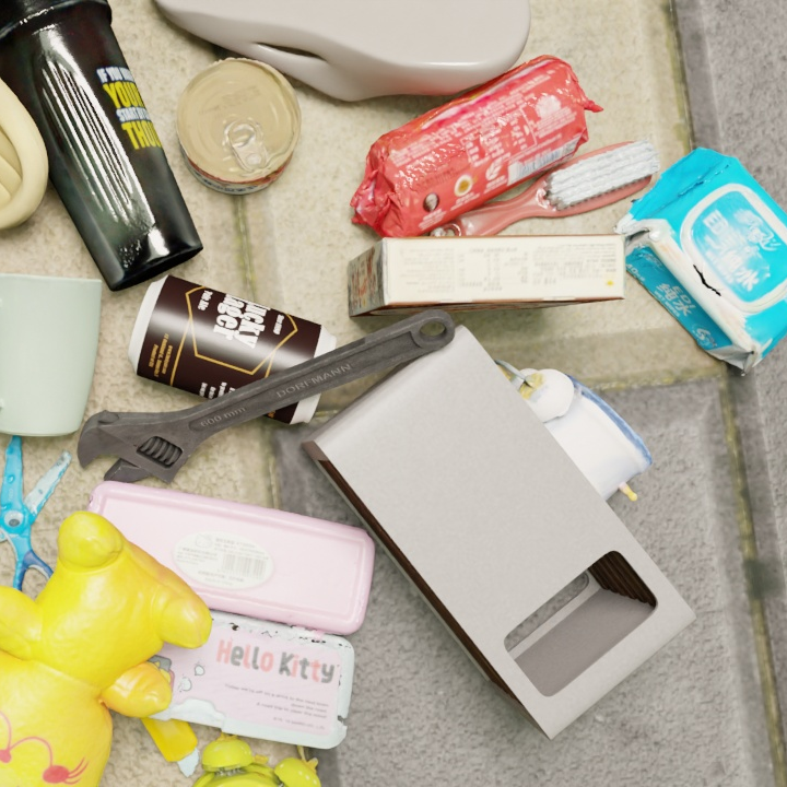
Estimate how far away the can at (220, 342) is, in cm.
67.7
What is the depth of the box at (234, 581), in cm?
67.3
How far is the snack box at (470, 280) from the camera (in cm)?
64.7
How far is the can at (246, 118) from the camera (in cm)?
70.0
